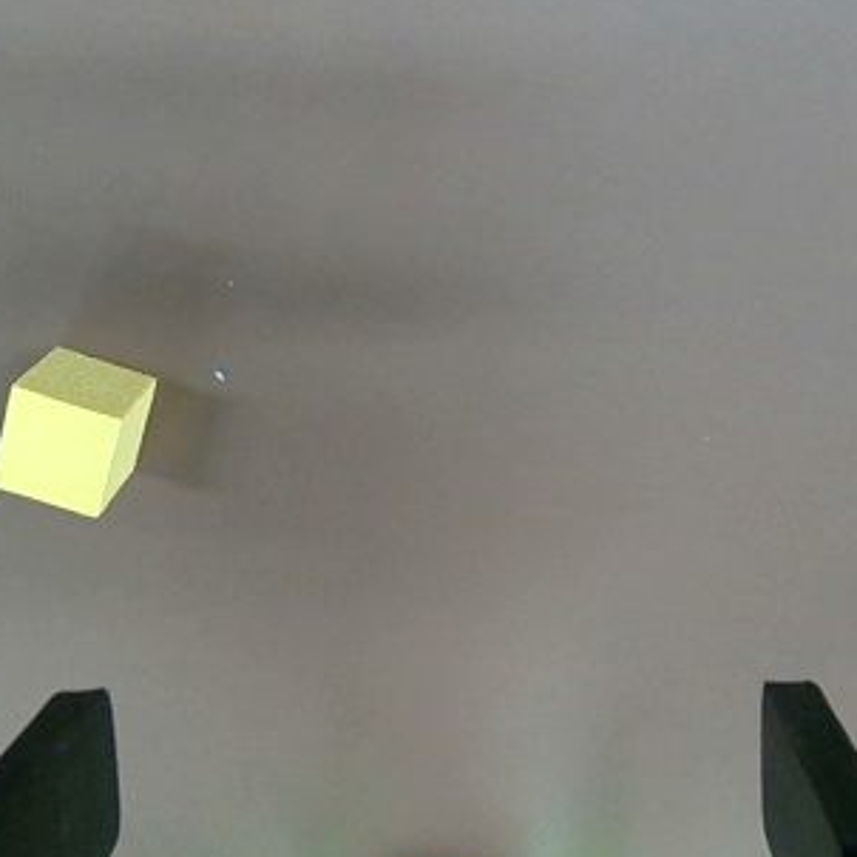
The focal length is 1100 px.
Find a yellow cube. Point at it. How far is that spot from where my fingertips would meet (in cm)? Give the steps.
Where the fingertips would meet: pixel (439, 705), depth ≈ 16.4 cm
Yellow cube: pixel (72, 429), depth ≈ 57.2 cm
Forward = object depth - fingertip depth = 57.2 - 16.4 = 40.8 cm
Right of the fingertips ≈ -21.9 cm
Down from the fingertips ≈ 0.5 cm
Distance = sqrt(forward^2 + right^2 + down^2) = sqrt(40.8^2 + (-21.9)^2 + 0.5^2) = 46.3 cm
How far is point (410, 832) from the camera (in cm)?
72.4
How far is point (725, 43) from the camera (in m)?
0.564
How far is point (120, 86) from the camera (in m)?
0.578
